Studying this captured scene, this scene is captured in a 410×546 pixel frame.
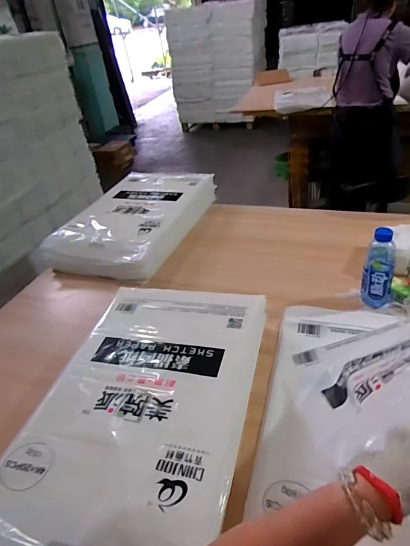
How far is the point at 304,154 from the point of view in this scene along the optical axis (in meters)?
2.50

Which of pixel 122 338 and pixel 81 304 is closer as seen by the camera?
pixel 122 338

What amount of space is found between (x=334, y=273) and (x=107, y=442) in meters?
0.71

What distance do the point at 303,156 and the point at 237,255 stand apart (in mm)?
1643

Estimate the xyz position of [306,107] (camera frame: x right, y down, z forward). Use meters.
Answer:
(0.602, -0.985, 2.207)

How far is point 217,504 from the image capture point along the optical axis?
1.870 ft

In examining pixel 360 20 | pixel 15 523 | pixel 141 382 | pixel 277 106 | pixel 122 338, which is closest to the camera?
pixel 15 523

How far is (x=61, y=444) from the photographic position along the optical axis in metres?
0.66

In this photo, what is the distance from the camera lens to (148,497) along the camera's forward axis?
56.2 cm

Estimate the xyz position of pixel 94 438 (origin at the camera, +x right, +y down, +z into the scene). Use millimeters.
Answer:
(-187, 282, 657)

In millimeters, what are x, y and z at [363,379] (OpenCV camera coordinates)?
(261, 176, 618)

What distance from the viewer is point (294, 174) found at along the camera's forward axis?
101.54 inches

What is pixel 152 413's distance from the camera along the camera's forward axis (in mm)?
682

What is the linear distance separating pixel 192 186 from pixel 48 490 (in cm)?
104.4

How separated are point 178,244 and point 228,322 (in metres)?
0.47

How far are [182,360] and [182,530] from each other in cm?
29.1

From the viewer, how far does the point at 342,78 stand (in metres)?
1.94

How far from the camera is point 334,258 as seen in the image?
3.554ft

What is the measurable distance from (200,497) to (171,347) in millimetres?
298

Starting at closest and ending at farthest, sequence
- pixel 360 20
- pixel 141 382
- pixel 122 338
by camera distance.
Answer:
1. pixel 141 382
2. pixel 122 338
3. pixel 360 20

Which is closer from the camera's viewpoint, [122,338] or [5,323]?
[122,338]

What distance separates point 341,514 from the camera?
0.32 metres

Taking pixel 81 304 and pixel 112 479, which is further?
pixel 81 304
